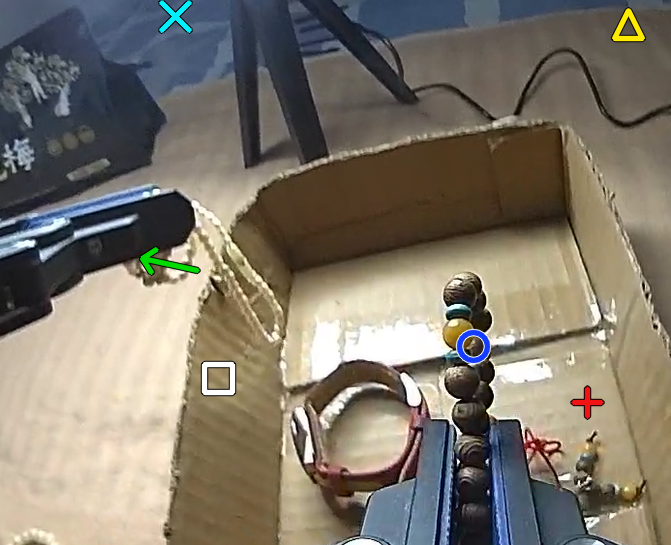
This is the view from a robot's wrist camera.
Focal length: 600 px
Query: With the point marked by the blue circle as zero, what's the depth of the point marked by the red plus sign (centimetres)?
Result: 11.3
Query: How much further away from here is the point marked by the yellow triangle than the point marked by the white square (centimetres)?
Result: 15.2
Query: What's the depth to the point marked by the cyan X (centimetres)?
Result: 79.3
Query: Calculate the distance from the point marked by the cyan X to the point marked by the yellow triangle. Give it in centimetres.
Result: 63.3
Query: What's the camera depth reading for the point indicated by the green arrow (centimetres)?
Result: 19.2
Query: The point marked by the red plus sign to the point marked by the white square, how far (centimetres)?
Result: 15.6
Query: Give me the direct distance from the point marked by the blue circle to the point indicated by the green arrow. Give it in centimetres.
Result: 12.2
